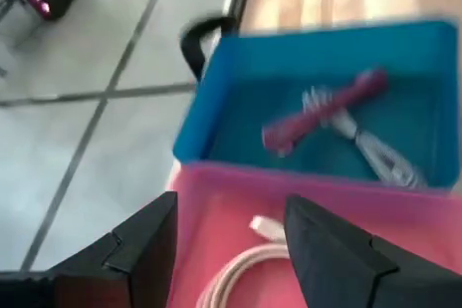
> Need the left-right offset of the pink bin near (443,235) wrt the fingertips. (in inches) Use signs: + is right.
+7.4
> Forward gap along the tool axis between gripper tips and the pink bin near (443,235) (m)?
0.134
